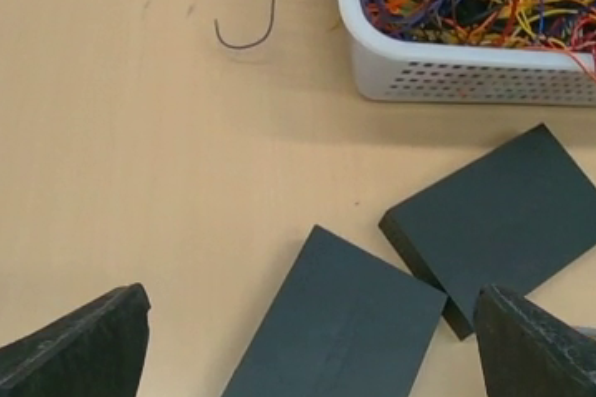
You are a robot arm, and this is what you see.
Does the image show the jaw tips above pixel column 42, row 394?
yes
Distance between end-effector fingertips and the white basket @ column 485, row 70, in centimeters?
33.6
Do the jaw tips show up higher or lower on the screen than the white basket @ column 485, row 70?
lower
